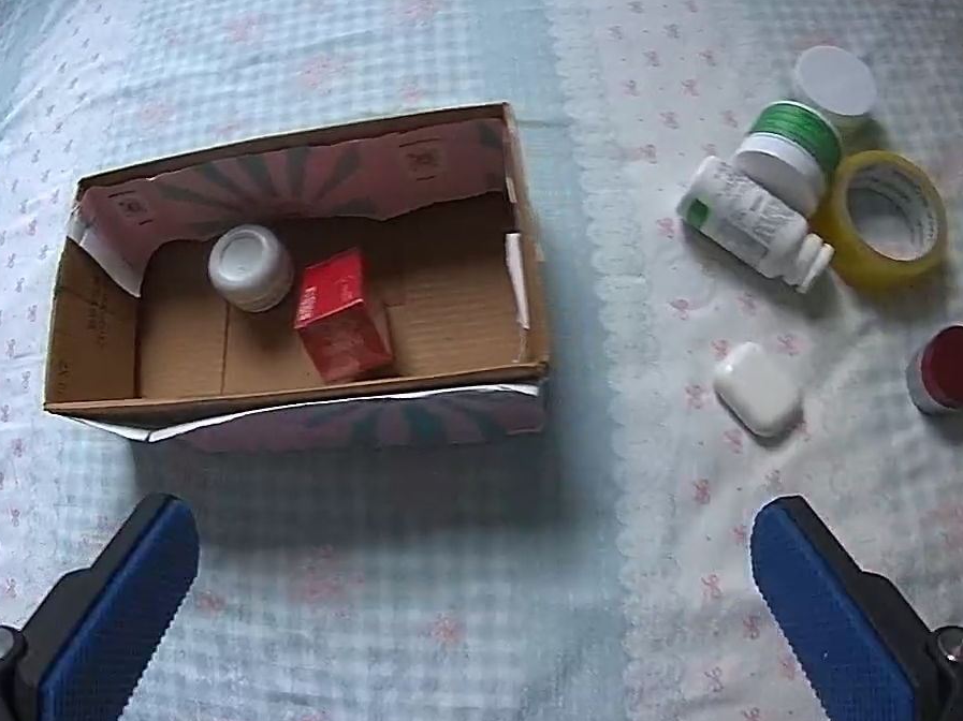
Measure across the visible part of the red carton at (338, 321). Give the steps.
Physical size: about 4.5 cm
Edges: (299, 335), (375, 308)
Size in the image = sqrt((375 - 299)^2 + (335 - 308)^2) = 81 px
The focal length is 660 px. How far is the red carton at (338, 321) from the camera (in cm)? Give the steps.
Depth = focal length * physical size / size in the image = 660 * 4.5 / 81 = 36.7 cm
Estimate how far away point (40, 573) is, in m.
0.410
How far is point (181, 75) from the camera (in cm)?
55.9
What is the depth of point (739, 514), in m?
0.368
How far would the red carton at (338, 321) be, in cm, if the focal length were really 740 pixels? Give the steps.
Depth = focal length * physical size / size in the image = 740 * 4.5 / 81 = 41.1 cm
